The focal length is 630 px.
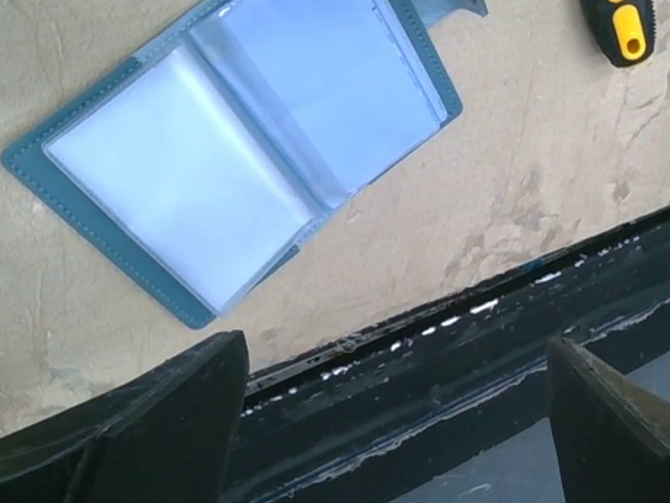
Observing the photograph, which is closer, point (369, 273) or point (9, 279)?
point (9, 279)

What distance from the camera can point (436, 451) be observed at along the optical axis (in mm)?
381

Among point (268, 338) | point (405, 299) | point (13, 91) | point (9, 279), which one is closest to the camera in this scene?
point (13, 91)

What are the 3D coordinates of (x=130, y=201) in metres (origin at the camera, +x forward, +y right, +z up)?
(0.243, -0.074, 0.018)

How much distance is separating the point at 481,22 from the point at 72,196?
185 mm

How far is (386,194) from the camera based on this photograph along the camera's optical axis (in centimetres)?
29.9

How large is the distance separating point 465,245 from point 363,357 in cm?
8.1

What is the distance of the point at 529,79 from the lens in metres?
0.300

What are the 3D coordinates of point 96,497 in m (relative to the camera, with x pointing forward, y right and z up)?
(0.085, -0.030, -0.031)

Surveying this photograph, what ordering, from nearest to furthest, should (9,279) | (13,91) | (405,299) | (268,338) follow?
(13,91)
(9,279)
(268,338)
(405,299)

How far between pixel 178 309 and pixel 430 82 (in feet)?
0.478

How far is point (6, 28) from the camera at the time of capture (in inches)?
8.61

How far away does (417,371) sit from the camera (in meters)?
0.352

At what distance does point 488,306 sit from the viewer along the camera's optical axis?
353mm

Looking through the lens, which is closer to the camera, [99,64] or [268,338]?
[99,64]

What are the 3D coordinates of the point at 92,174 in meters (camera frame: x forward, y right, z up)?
(0.235, -0.084, 0.027)

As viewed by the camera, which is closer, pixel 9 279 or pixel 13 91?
pixel 13 91

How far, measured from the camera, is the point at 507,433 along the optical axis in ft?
1.319

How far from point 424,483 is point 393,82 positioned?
0.254m

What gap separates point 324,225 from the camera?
294mm

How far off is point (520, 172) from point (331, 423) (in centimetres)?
16.9

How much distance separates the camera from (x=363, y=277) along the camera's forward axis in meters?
0.315
